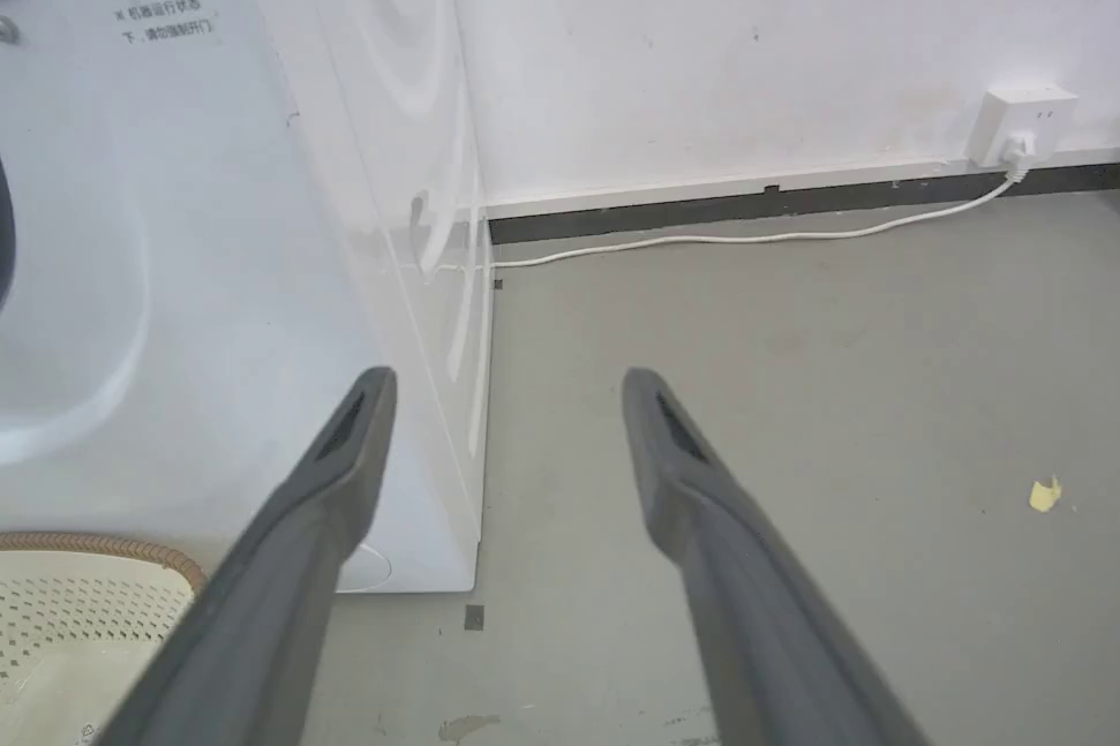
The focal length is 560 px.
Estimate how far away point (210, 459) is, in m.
0.336
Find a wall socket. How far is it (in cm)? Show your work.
Location: (1019, 111)
Edges: (972, 129), (1068, 124)
Apparent size = √((1068 − 972)² + (129 − 124)²) = 96 px
True size ≈ 11.2 cm
Depth = focal length × true size / apparent size = 560 × 11.2 / 96 = 65.3 cm
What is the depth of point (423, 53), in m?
0.422
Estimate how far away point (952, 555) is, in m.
0.453
